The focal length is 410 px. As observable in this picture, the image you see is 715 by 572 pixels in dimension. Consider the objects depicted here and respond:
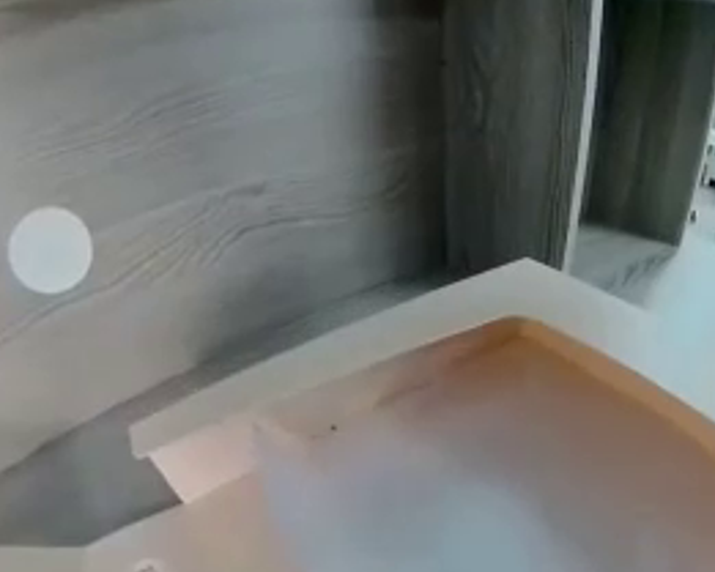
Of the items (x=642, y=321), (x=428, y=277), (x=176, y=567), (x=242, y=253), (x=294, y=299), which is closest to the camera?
(x=176, y=567)

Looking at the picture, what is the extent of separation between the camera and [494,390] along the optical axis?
8.63 inches

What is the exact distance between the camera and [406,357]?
184mm

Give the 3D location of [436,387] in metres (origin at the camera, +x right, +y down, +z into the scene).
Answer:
(0.044, 0.056, 0.227)

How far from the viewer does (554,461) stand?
0.169 meters

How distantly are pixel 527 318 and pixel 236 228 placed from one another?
203 millimetres

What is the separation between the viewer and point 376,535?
6.02 inches

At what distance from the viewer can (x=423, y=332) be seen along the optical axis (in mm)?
193

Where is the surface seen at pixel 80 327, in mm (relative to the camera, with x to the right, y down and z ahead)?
(-178, 16, 256)

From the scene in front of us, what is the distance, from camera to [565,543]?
131mm

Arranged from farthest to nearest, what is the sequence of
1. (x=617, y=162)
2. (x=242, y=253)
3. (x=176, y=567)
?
(x=617, y=162) → (x=242, y=253) → (x=176, y=567)

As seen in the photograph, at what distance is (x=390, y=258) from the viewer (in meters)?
0.375

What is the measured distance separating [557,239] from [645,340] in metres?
0.136

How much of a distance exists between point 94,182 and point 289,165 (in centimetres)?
12.3

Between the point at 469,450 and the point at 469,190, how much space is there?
0.233 m

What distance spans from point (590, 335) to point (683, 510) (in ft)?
0.311

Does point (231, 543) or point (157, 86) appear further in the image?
point (157, 86)

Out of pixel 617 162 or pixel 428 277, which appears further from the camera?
pixel 617 162

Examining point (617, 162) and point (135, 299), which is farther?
point (617, 162)

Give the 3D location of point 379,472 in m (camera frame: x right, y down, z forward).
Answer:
(0.008, 0.087, 0.182)

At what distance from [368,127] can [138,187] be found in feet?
0.540

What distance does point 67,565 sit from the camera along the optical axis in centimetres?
15.0

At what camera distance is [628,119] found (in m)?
0.437
